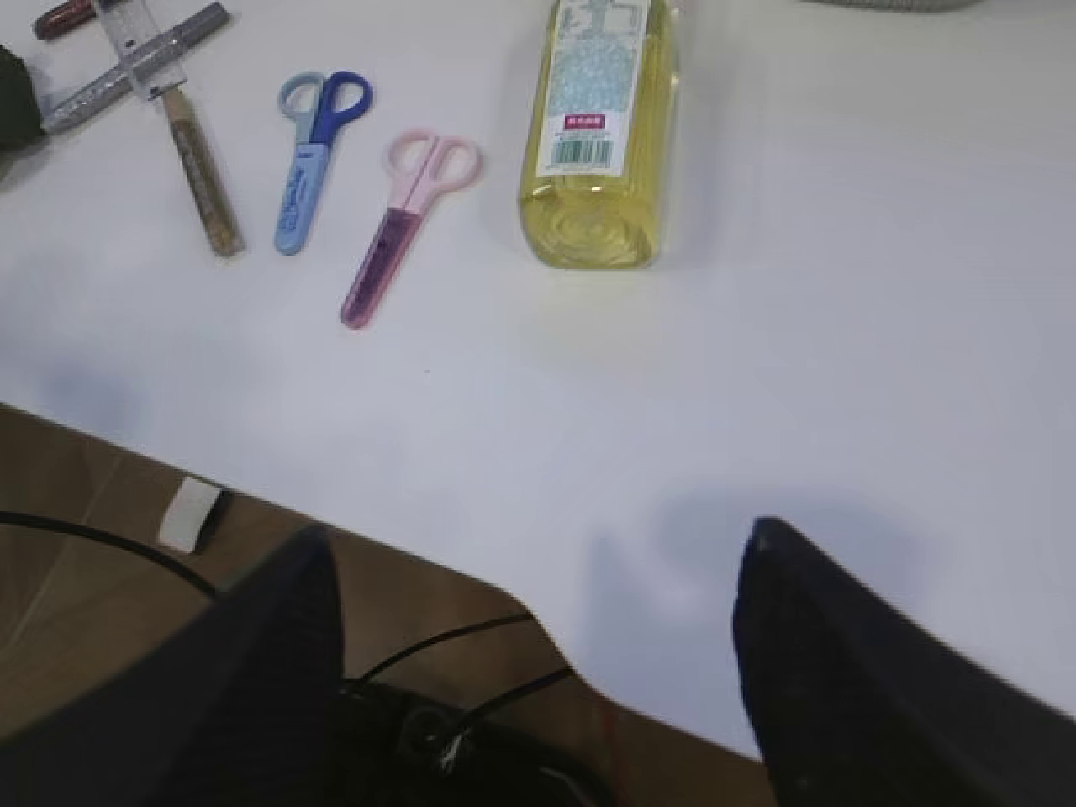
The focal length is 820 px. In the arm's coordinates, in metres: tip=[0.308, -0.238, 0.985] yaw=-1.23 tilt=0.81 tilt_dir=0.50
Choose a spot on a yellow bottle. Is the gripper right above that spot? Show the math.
Yellow bottle: pixel (611, 66)
Where the gripper would land: (616, 633)
Error right in the image ≈ 0.012 m
Error up in the image ≈ 0.239 m
Image right, in the arm's axes = (cos(yaw), sin(yaw)) = (cos(-1.23), sin(-1.23)) = (0.334, -0.942)
Image up, in the arm's axes = (-sin(yaw), cos(yaw)) = (0.942, 0.334)
Move = error right × image right + error up × image up = 0.012 × (0.334, -0.942) + 0.239 × (0.942, 0.334) = (0.229, 0.069) m
Target = tip + move = (0.308, -0.238) + (0.229, 0.069) = (0.537, -0.169) m
Distance to move = √(0.229² + 0.069²) = 0.239 m
Lined up (within 0.02 m)? 0.239 ≥ 0.02, so no
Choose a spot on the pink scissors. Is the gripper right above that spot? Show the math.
Pink scissors: pixel (421, 184)
Where the gripper would land: (616, 633)
Error right in the image ≈ -0.092 m
Error up in the image ≈ 0.228 m
Image right, in the arm's axes = (cos(yaw), sin(yaw)) = (cos(-1.23), sin(-1.23)) = (0.334, -0.942)
Image up, in the arm's axes = (-sin(yaw), cos(yaw)) = (0.942, 0.334)
Move = error right × image right + error up × image up = -0.092 × (0.334, -0.942) + 0.228 × (0.942, 0.334) = (0.184, 0.163) m
Target = tip + move = (0.308, -0.238) + (0.184, 0.163) = (0.492, -0.075) m
Distance to move = √(0.184² + 0.163²) = 0.246 m
Lined up (within 0.02 m)? 0.246 ≥ 0.02, so no
